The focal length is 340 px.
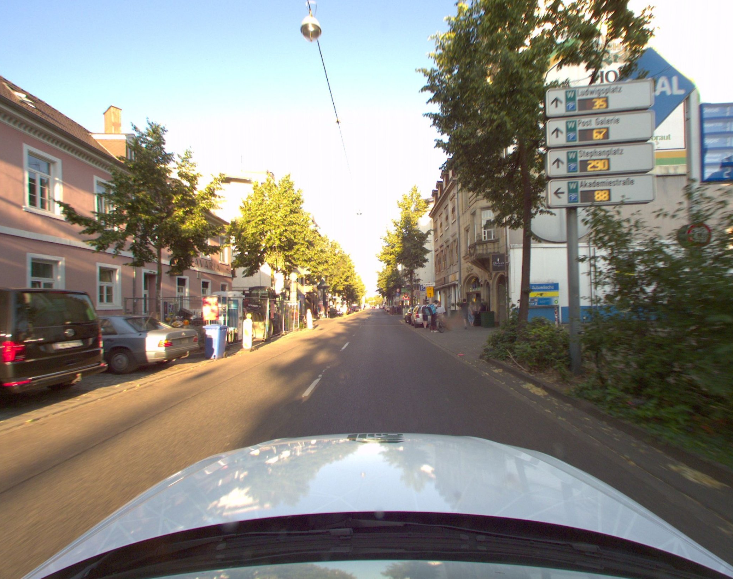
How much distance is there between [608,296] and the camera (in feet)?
15.2

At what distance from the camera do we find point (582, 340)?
5.46 metres

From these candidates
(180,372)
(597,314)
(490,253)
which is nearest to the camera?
(597,314)

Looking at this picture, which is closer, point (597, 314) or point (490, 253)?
point (597, 314)

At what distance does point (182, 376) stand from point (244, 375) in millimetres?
1673

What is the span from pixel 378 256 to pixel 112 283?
21948mm

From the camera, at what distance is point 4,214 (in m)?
11.7

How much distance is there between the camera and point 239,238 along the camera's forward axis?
80.8ft

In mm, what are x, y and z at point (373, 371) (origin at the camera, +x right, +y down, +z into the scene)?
(170, 1862, 7770)

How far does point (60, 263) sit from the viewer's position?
13.7 meters

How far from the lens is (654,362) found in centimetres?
391

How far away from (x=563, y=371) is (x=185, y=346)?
29.2 feet

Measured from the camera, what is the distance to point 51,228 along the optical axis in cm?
1338

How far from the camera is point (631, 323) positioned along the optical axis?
4317 millimetres

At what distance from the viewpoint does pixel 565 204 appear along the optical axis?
21.0 ft

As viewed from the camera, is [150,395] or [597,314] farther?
[150,395]

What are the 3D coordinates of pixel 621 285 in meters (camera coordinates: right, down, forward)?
(3.48, -0.04, 4.62)

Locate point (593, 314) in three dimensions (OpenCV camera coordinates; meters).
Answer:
(3.54, 0.39, 5.26)

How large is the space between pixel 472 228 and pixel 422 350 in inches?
518

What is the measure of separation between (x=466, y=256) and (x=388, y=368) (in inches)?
789

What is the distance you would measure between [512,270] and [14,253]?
68.8ft

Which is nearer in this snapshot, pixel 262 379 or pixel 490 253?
pixel 262 379

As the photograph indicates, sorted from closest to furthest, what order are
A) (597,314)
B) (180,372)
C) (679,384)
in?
(679,384) → (597,314) → (180,372)
